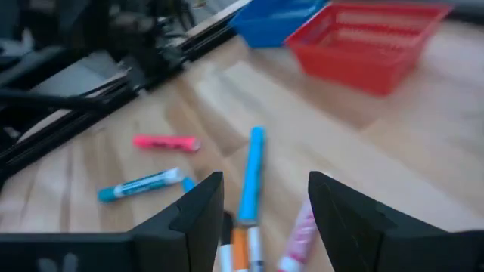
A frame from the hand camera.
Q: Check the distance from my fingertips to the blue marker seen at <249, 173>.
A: approx. 15.4 centimeters
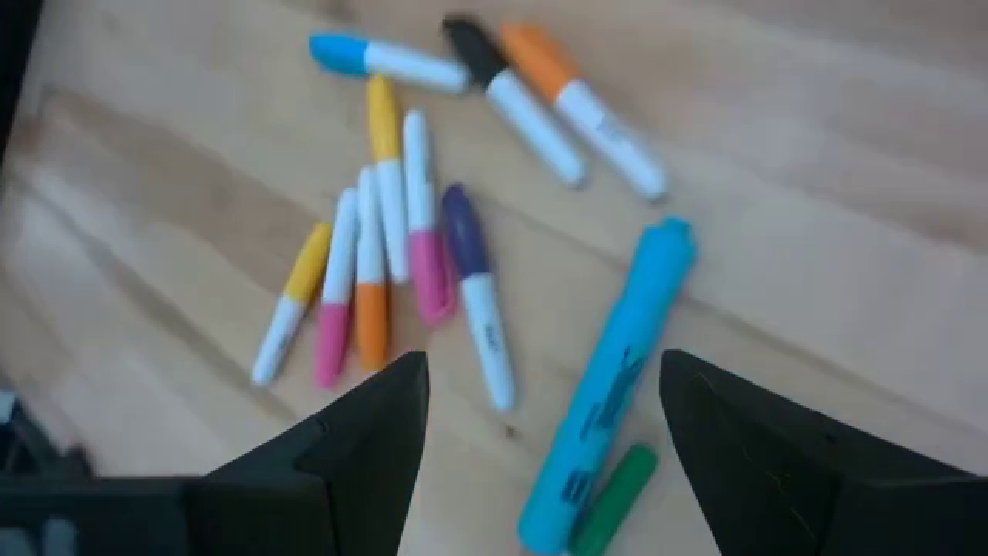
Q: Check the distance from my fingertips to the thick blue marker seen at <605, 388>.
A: approx. 6.1 centimeters
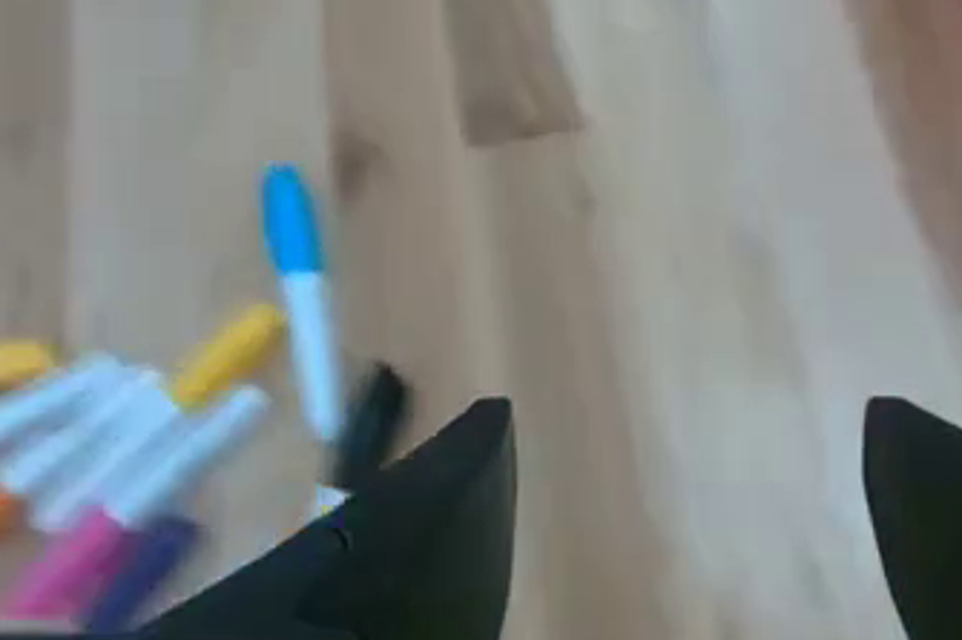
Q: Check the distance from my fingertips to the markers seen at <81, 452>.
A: approx. 22.6 centimeters
